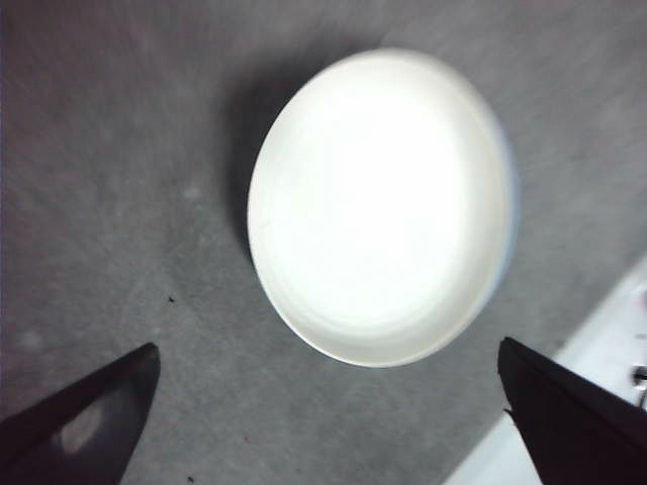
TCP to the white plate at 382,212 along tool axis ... 9 inches.
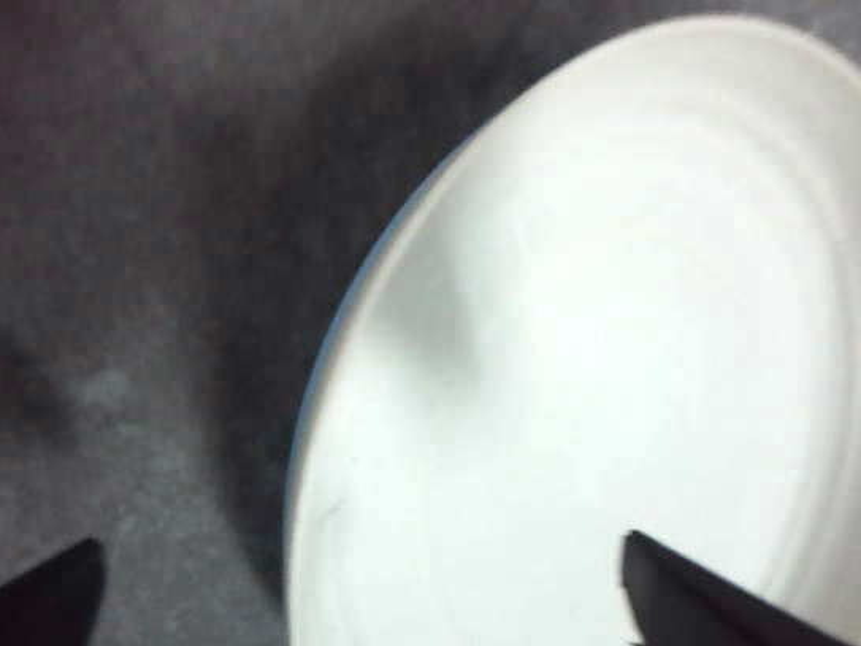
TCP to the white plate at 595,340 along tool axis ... 3 inches.
